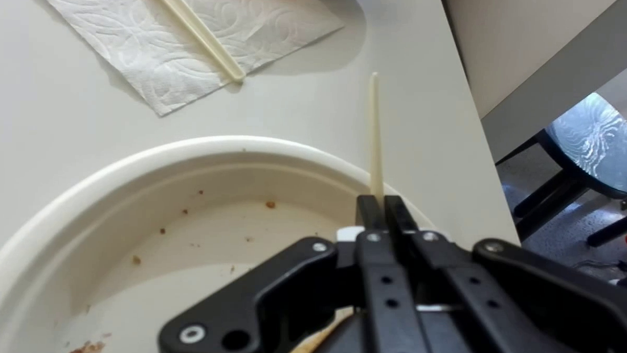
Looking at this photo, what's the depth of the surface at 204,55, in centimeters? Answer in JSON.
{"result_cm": 24.0}
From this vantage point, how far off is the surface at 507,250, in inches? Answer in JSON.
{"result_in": 4.7}
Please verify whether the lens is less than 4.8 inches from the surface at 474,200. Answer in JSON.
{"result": false}
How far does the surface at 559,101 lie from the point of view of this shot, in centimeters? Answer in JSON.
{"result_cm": 77.7}
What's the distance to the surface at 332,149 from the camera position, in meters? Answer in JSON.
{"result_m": 0.240}
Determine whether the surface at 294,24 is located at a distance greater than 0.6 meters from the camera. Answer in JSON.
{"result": false}
